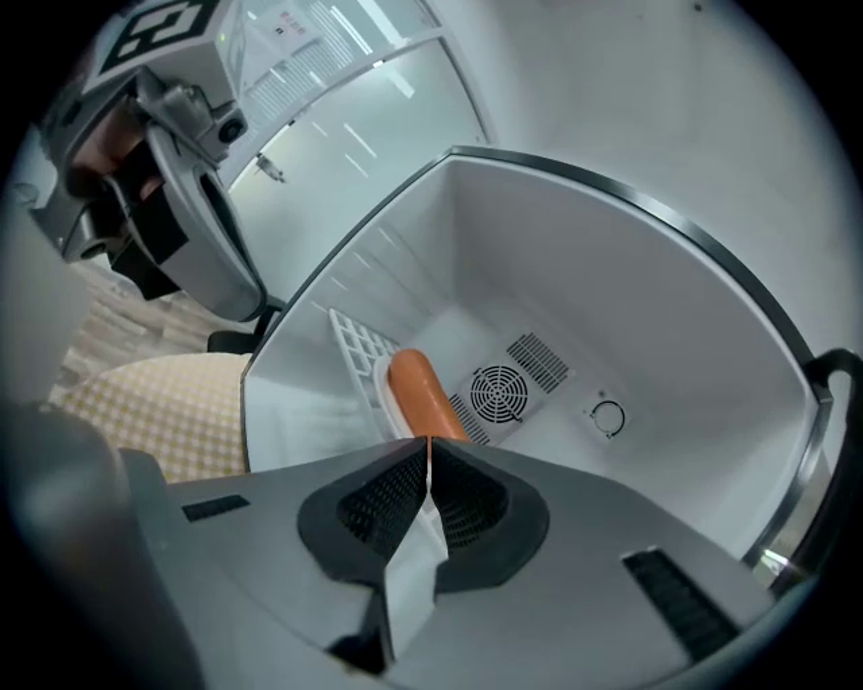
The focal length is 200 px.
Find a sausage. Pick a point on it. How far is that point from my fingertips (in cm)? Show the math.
Where the fingertips would meet: at (421, 436), depth ≈ 10.7 cm
Sausage: at (418, 391), depth ≈ 18.6 cm
Ahead = object depth - fingertip depth = 18.6 - 10.7 = 7.9 cm
Right of the fingertips ≈ -0.7 cm
Down from the fingertips ≈ -0.6 cm
Straight-line distance = √(ahead² + right² + down²) = √(7.9² + (-0.7)² + (-0.6)²) = 8.0 cm
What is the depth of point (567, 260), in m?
0.167
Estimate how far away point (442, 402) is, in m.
0.185
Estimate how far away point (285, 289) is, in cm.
120.6
